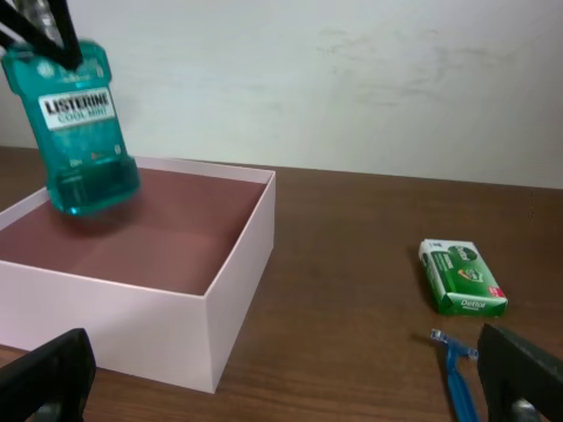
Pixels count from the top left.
### Tell me how far it is between the surface at x=214, y=80 and the surface at x=124, y=273. Use cm. Number only.
33.4

### How far is the surface at x=12, y=73 from me, looking through this camera, in cm? Number only.
26.7

### Guess how far the surface at x=214, y=80 is from the lens. Use cm. Number only.
58.0

